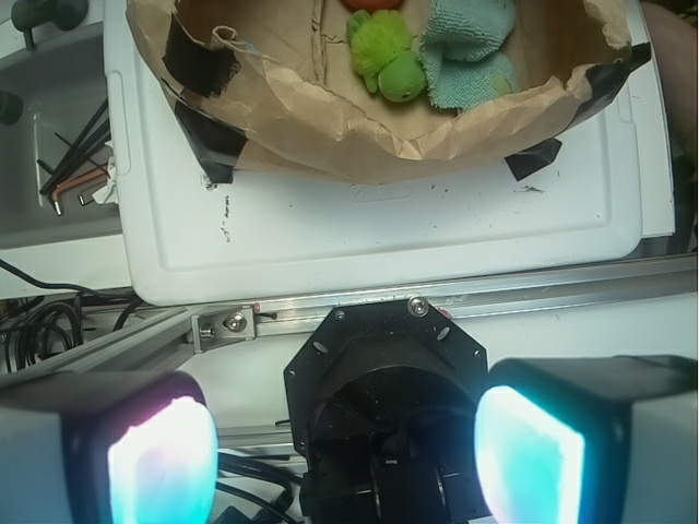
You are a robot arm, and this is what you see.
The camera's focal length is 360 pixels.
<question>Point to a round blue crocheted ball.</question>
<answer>Can't see any round blue crocheted ball</answer>
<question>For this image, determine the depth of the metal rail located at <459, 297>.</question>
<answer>About 26.7 cm</answer>
